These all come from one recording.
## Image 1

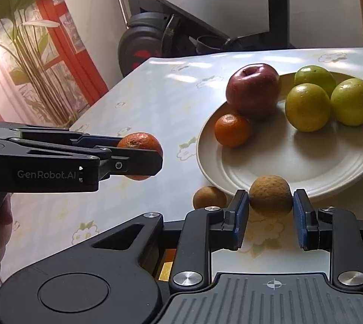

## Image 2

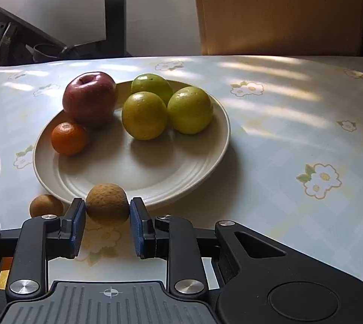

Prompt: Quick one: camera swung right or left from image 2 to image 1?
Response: left

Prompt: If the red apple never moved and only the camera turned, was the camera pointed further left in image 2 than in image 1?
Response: no

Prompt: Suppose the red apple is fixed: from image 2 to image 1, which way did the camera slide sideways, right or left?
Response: left

